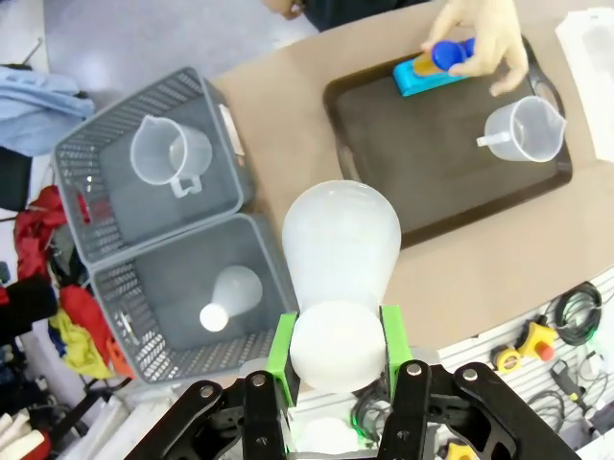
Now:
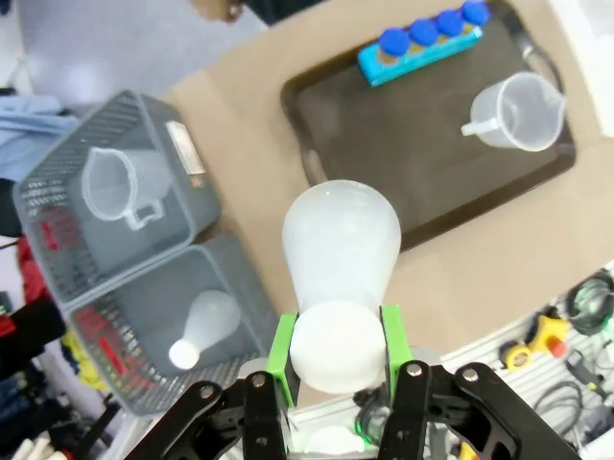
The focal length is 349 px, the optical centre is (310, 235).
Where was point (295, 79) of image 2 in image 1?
[337, 82]
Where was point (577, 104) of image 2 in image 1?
[575, 130]
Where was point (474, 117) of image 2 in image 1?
[487, 131]
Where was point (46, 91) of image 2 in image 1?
[64, 73]
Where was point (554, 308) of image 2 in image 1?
[544, 316]
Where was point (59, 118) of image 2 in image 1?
[77, 99]
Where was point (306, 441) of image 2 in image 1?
[301, 432]
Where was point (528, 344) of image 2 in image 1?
[518, 349]
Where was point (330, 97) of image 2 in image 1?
[366, 101]
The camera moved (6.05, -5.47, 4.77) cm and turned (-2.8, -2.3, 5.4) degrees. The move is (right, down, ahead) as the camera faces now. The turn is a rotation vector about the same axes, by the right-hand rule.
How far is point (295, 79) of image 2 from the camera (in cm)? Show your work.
In image 1: (337, 82)
Lens distortion: too large to triangulate
Estimated depth ≈ 44.2 cm
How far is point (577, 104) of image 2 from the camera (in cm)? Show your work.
In image 1: (575, 130)
Lens distortion: too large to triangulate
Estimated depth ≈ 42.0 cm
